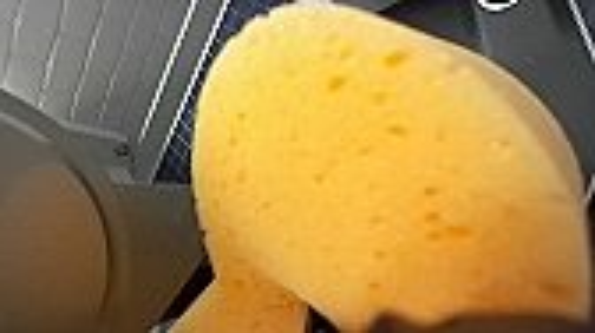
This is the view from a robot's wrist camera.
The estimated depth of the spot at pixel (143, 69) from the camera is 110.0 centimeters.
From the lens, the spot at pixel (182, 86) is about 112.5 centimeters away.
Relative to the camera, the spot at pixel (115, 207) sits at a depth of 13.2 centimeters.
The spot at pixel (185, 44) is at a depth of 111.0 centimeters.
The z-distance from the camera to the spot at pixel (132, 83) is 110.3 centimeters.
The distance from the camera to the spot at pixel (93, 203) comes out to 12.4 centimeters.
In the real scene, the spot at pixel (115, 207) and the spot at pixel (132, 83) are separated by 113.2 centimeters, point to point.
